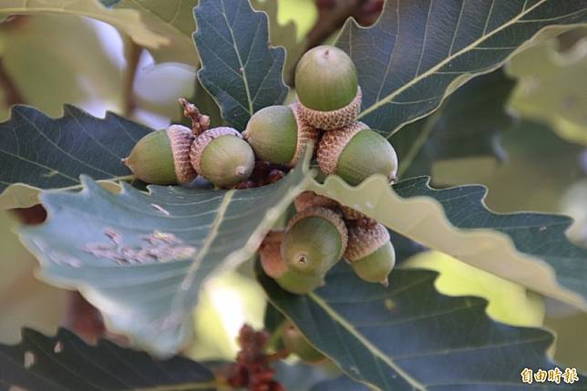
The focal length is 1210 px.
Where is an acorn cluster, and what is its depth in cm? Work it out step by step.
Pixel: (285, 149)
Edges: (181, 103), (392, 248)
Apparent size = √((392 − 181)² + (248 − 103)²) = 256 px
Real size ≈ 7.0 cm
Distance = focal length × real size / apparent size = 1210 × 7.0 / 256 = 33.1 cm
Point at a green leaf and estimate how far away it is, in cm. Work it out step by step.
Pixel: (151, 248)
Edges: (39, 272), (304, 185)
Apparent size = √((304 − 39)² + (272 − 185)²) = 279 px
Real size ≈ 6.4 cm
Distance = focal length × real size / apparent size = 1210 × 6.4 / 279 = 27.8 cm
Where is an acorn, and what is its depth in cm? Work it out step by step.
Pixel: (327, 87)
Edges: (320, 46), (334, 128)
Apparent size = √((334 − 320)² + (128 − 46)²) = 83 px
Real size ≈ 2.2 cm
Distance = focal length × real size / apparent size = 1210 × 2.2 / 83 = 32.1 cm
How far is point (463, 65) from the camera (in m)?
0.354
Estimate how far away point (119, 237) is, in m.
0.284
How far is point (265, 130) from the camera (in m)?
0.328
